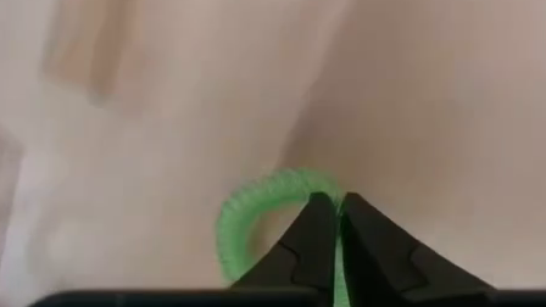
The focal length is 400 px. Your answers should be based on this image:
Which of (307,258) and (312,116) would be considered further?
(312,116)

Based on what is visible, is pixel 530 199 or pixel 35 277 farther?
pixel 35 277

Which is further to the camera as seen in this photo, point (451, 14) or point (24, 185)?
point (24, 185)

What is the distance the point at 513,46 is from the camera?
96 mm

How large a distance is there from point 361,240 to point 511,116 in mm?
58

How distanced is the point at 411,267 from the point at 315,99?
0.204ft

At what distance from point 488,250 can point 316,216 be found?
57 millimetres

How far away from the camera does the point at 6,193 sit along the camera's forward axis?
0.524ft

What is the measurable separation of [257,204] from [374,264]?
0.210 feet

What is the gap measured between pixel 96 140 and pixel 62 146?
1.5cm

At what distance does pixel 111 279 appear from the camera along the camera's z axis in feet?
0.503

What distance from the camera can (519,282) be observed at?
10.8 centimetres

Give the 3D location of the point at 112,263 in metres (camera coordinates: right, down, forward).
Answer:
(-0.059, 0.041, 0.151)

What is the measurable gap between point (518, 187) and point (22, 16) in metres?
0.166

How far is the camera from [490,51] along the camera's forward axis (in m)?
0.097

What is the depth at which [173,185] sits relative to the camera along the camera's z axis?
136mm

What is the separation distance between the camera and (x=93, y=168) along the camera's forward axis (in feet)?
0.474

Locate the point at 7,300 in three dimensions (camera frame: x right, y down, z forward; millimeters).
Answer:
(-110, 61, 173)

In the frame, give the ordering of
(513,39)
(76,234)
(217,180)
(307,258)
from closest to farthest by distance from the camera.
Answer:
1. (307,258)
2. (513,39)
3. (217,180)
4. (76,234)

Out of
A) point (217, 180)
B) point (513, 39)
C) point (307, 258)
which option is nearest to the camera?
point (307, 258)

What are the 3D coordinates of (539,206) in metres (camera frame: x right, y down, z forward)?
(0.073, 0.014, 0.102)

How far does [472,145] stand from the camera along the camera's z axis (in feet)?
0.341

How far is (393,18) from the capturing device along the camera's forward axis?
0.338 feet
